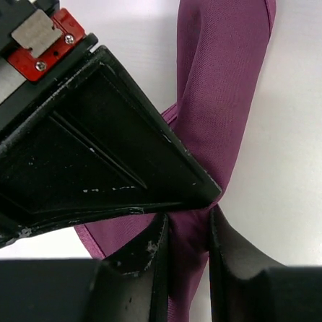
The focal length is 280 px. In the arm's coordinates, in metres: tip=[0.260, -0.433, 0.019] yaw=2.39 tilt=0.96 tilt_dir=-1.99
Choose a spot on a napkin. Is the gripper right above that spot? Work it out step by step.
Napkin: pixel (221, 86)
Where the gripper would land: (189, 209)
Error right in the picture: about 0.021 m
Error up in the picture: about 0.059 m
Picture right, in the arm's axes = (cos(yaw), sin(yaw)) = (cos(2.39), sin(2.39)) = (-0.731, 0.683)
Picture up, in the arm's axes = (-sin(yaw), cos(yaw)) = (-0.683, -0.731)
Move = error right * picture right + error up * picture up = 0.021 * (-0.731, 0.683) + 0.059 * (-0.683, -0.731) = (-0.056, -0.029) m
Goal = tip + move = (0.260, -0.433) + (-0.056, -0.029) = (0.204, -0.462) m
Distance to move = sqrt((-0.056)^2 + (-0.029)^2) = 0.063 m
Lined up (within 0.02 m)? 0.063 >= 0.02, so no
